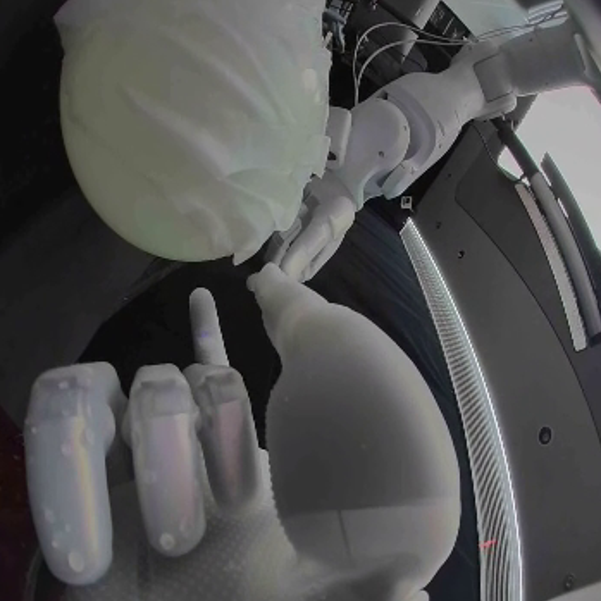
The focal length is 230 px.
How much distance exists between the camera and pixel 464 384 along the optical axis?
51.08 inches

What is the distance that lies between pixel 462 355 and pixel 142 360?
1778mm

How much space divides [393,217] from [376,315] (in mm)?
1720

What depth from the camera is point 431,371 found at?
133.0 cm

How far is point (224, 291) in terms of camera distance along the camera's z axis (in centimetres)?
73.3

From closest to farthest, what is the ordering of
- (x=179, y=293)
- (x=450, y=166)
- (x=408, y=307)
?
1. (x=179, y=293)
2. (x=408, y=307)
3. (x=450, y=166)

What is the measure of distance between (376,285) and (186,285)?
1.153m

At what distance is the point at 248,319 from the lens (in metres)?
0.731

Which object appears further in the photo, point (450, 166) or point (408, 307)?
point (450, 166)

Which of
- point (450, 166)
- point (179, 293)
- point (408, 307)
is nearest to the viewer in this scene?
point (179, 293)

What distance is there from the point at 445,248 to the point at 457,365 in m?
0.922

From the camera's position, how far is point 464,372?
1.333 metres

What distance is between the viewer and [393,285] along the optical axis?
5.363 feet

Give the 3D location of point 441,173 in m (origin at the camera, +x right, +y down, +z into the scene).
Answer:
(1.597, -1.172, 2.292)

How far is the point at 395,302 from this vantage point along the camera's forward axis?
4.927 ft

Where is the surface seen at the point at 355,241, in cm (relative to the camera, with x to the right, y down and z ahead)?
(39.2, -33.4, 163.5)

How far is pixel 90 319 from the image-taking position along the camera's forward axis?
189 mm

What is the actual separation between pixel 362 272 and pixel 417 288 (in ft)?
2.688

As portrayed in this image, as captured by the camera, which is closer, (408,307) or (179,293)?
(179,293)

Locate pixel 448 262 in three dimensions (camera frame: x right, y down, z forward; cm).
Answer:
(129.3, -29.6, 184.3)

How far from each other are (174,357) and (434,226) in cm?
246.2

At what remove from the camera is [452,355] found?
1472 mm
